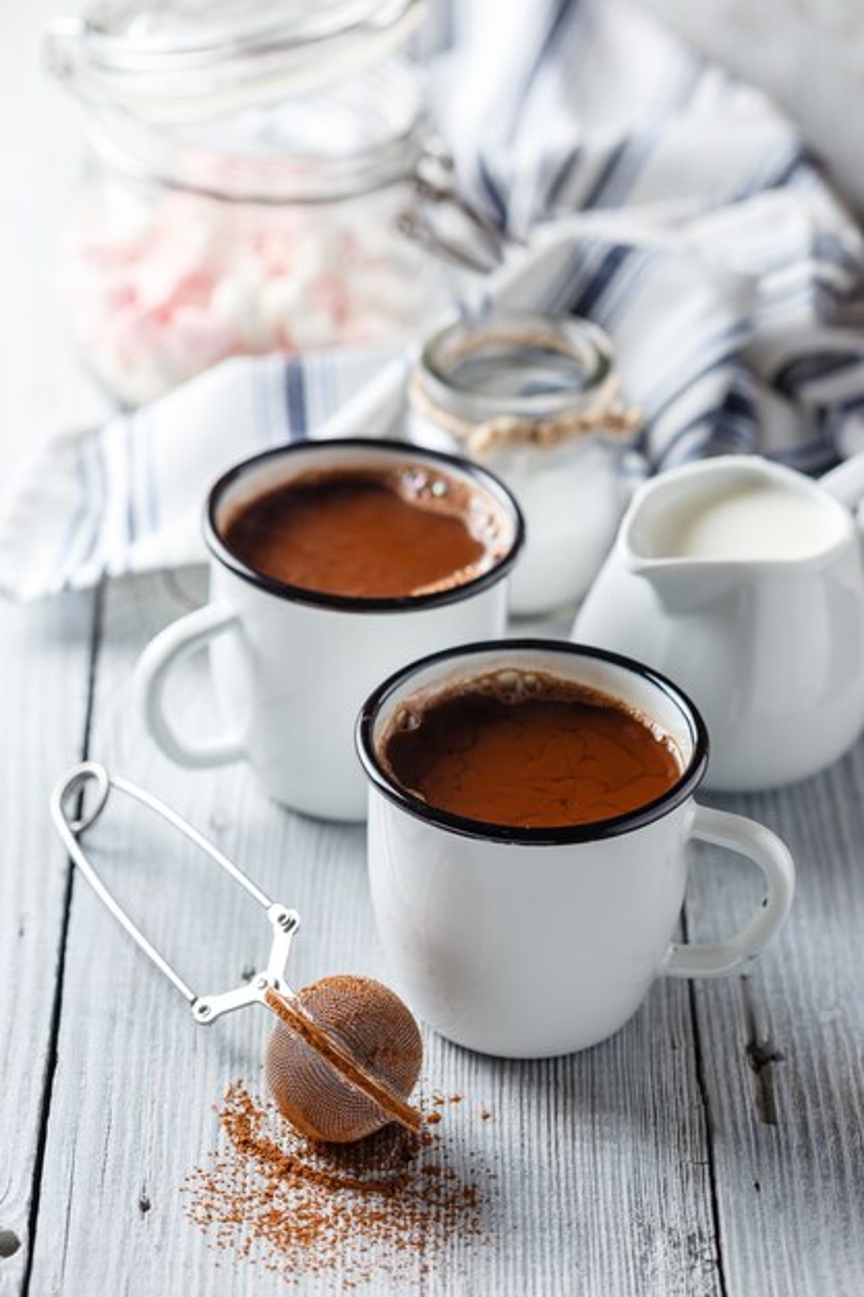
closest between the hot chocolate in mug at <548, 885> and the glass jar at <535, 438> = the hot chocolate in mug
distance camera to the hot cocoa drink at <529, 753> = 73.4 centimetres
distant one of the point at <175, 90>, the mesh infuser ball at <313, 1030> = the point at <175, 90>
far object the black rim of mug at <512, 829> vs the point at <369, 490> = the point at <369, 490>
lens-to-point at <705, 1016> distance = 76.4 centimetres
